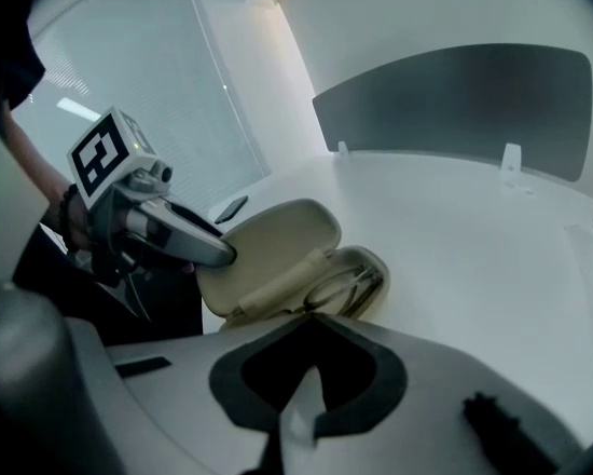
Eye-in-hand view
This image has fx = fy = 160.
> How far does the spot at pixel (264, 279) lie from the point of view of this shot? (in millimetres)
About 160 millimetres.
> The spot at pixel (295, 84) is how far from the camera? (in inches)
About 26.4 inches.
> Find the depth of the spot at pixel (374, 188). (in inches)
About 11.8 inches.
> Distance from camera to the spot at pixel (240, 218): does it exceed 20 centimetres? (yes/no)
Yes.
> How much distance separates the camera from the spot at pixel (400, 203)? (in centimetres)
About 23.1 centimetres.
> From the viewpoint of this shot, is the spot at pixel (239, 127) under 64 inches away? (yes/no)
Yes.
